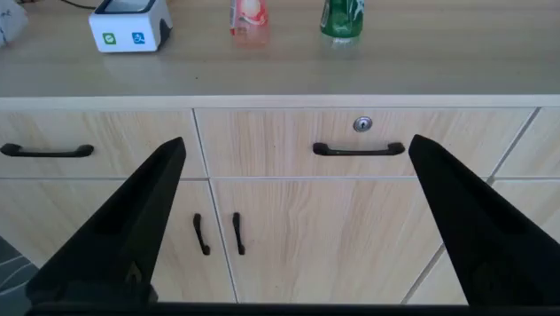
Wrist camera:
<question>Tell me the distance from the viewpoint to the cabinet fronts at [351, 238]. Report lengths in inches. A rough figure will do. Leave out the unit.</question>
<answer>21</answer>
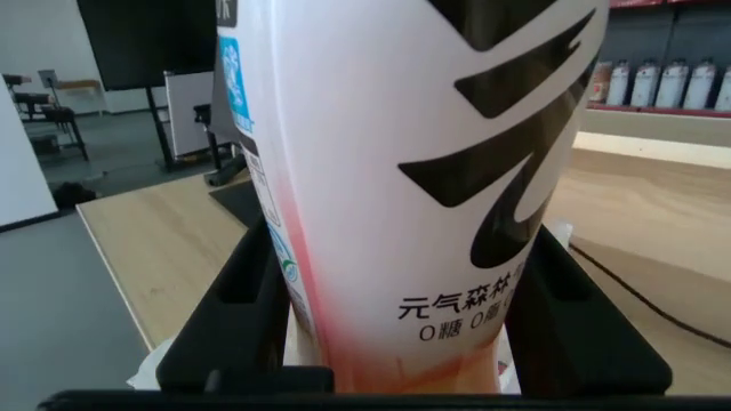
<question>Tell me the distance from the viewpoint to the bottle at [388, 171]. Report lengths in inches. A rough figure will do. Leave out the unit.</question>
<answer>2</answer>
